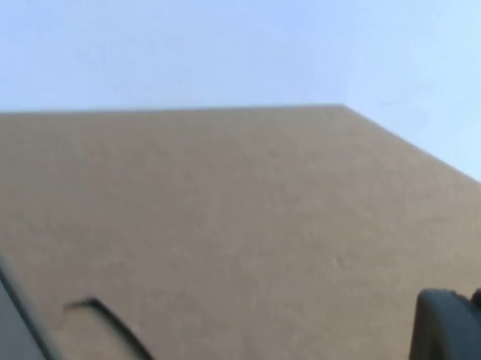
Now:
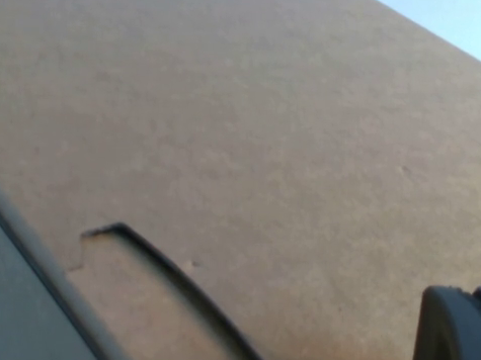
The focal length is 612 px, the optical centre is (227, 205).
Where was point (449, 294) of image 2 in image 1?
on the gripper
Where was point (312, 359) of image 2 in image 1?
out of view
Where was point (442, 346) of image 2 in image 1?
on the gripper
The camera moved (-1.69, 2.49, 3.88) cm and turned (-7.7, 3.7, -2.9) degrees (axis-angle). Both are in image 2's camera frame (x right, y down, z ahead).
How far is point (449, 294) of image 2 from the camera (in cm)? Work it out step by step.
Same point in image 1: it moves with the camera, so can't triangulate
Depth ≈ 10.8 cm
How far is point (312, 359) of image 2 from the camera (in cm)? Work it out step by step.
Same point in image 1: out of view, so can't triangulate
Depth ≈ 9.6 cm
